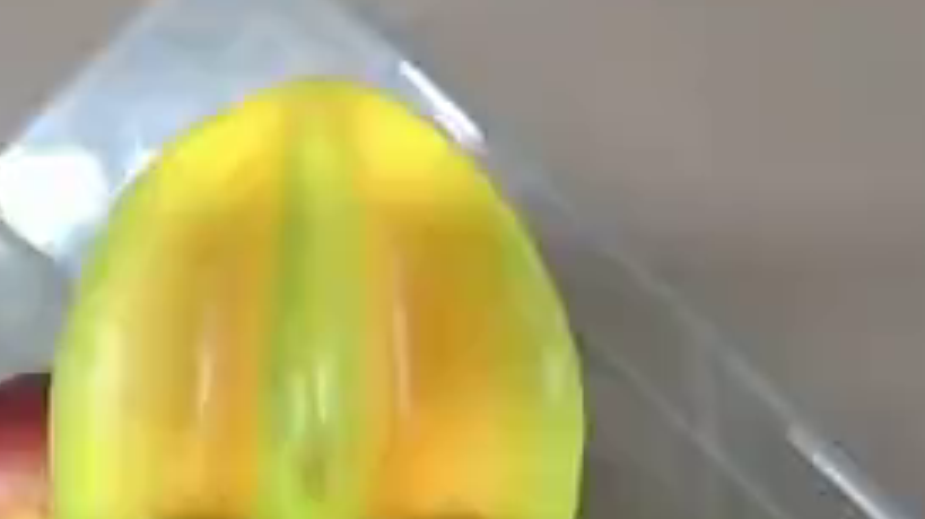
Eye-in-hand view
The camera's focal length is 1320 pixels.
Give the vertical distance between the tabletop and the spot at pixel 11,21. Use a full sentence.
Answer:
The spot at pixel 11,21 is 0.0 cm above the tabletop.
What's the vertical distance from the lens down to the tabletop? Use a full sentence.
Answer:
The lens's height over the tabletop is 39.2 cm.
